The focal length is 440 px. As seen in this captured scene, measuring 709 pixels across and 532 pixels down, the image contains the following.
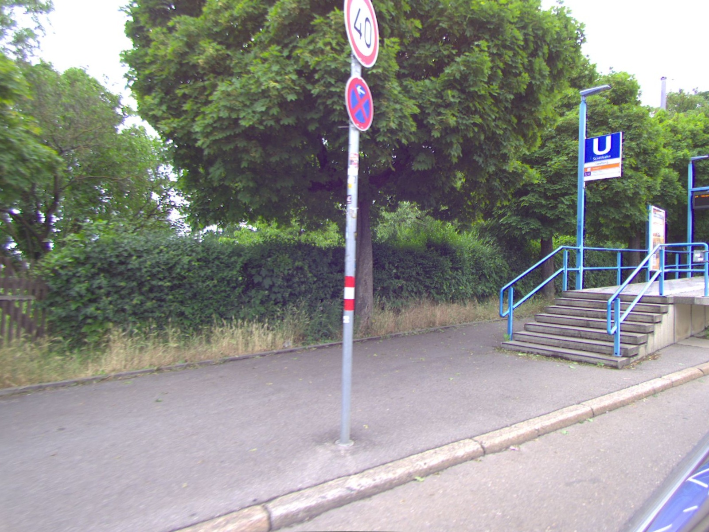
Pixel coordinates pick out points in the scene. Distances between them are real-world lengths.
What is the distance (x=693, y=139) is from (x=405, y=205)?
11078 mm

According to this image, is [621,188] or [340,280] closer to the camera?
[340,280]

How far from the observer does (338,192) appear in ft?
27.8

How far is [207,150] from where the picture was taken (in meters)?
5.83

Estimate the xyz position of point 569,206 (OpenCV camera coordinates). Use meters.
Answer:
(5.61, -1.50, 11.56)

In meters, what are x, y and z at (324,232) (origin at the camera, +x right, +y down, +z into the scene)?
(-0.99, -1.05, 14.23)

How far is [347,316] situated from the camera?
9533 millimetres

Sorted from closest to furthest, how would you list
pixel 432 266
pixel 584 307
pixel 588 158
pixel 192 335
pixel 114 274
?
pixel 114 274 → pixel 192 335 → pixel 584 307 → pixel 588 158 → pixel 432 266

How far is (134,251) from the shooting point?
6.21 meters

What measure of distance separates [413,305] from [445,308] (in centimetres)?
93

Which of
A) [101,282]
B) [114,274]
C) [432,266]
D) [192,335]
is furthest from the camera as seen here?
[432,266]

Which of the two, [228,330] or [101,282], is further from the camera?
[228,330]

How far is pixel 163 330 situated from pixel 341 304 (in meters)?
4.09

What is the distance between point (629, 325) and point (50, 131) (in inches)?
375

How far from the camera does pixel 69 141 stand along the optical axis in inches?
329

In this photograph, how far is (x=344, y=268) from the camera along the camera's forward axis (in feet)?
31.9

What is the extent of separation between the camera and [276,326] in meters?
7.39

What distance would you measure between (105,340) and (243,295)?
2280 mm

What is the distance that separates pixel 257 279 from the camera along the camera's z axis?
781cm

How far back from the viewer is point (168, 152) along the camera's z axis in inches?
271

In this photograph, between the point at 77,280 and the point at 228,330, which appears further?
the point at 228,330

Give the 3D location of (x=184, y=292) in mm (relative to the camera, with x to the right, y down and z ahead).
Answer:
(-2658, 401, 6827)

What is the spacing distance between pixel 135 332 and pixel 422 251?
6.99 metres
